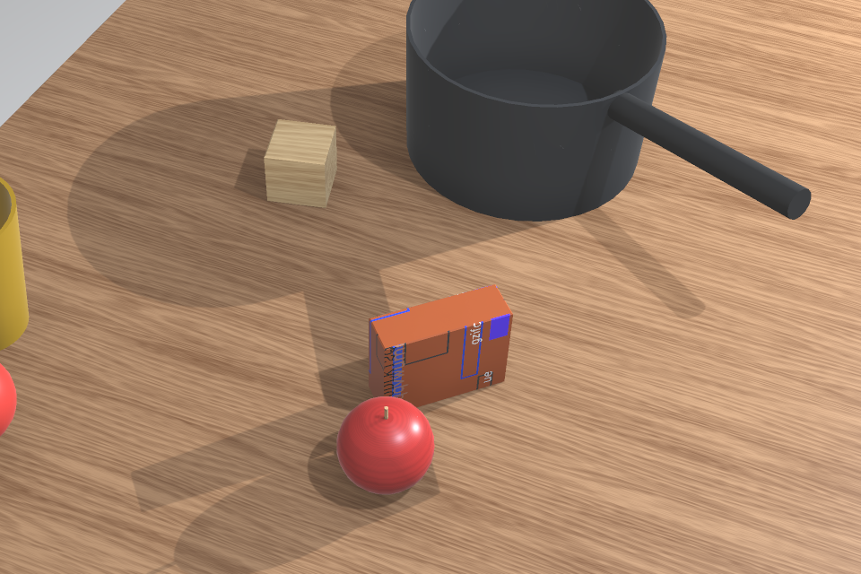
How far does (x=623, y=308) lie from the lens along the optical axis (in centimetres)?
89.0

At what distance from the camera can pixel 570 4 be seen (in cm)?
102.1

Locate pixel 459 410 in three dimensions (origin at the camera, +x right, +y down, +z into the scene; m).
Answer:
(0.020, 0.083, 0.820)

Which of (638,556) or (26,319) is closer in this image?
(638,556)

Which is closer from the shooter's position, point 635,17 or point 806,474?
point 806,474

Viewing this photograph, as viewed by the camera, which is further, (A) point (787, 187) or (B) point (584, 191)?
(B) point (584, 191)

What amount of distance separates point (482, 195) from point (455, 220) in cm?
2.9

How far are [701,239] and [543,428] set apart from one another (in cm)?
23.0

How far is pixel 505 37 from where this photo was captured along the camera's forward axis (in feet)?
3.45

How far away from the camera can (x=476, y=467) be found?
78.8 centimetres

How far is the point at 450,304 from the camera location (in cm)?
78.9

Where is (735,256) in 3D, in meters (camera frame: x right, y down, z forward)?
(0.234, -0.024, 0.931)

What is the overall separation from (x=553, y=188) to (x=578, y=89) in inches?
6.73

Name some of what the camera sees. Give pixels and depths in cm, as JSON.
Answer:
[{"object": "block", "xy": [300, 163], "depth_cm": 91.9}]

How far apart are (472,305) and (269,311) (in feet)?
0.55

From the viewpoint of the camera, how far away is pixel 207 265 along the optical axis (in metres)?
0.90

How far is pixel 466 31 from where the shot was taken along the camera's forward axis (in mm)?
1033

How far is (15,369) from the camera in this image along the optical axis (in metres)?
0.83
